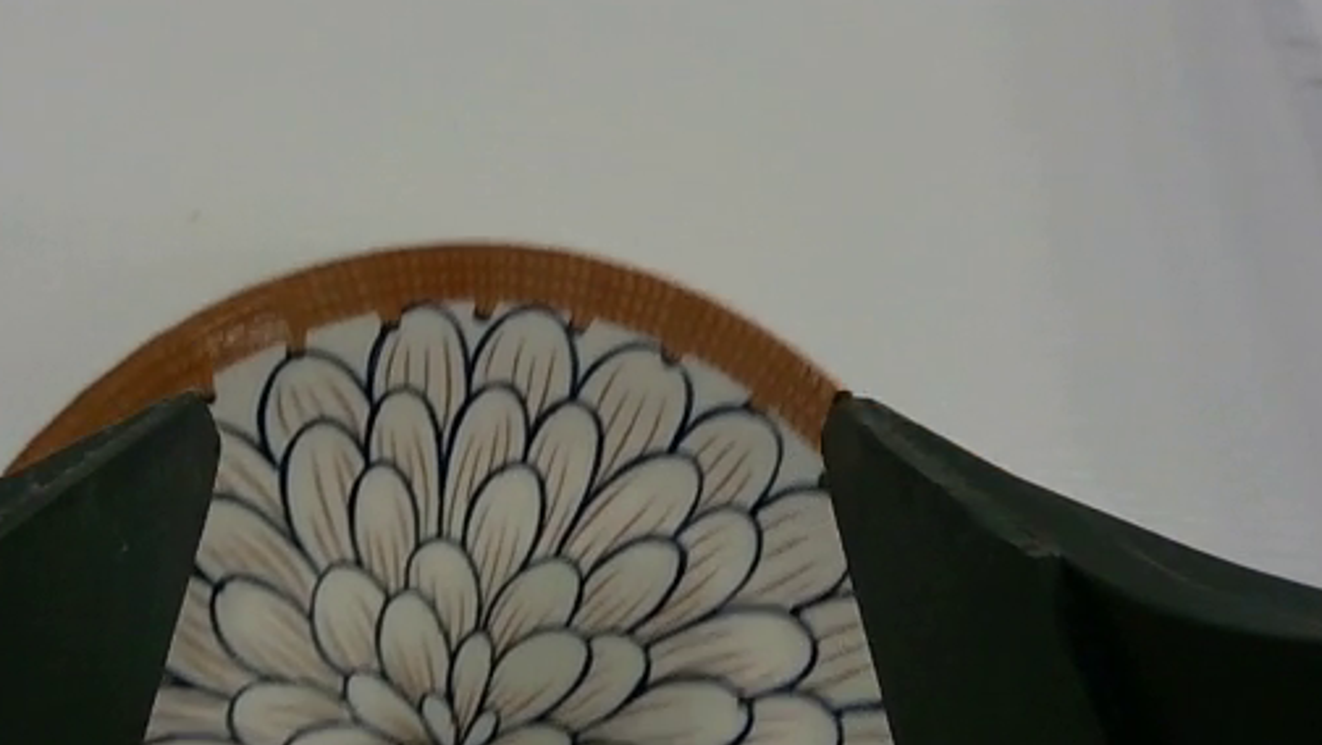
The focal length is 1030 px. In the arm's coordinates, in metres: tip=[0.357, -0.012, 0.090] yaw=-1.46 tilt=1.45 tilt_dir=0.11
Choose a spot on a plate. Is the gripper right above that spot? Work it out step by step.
Plate: at (523, 651)
Going straight down, the gripper lands at: (533, 590)
Error right in the image ≈ -0.002 m
Error up in the image ≈ -0.012 m
Image right, in the arm's axes = (cos(yaw), sin(yaw)) = (cos(-1.46), sin(-1.46)) = (0.111, -0.994)
Image up, in the arm's axes = (-sin(yaw), cos(yaw)) = (0.994, 0.111)
Move = error right × image right + error up × image up = -0.002 × (0.111, -0.994) + (-0.012) × (0.994, 0.111) = (-0.012, 0.001) m
New position = tip + move = (0.357, -0.012) + (-0.012, 0.001) = (0.345, -0.011) m
Distance to move = √((-0.012)² + 0.001²) = 0.012 m
Lined up (within 0.02 m)? 0.012 < 0.02, so yes
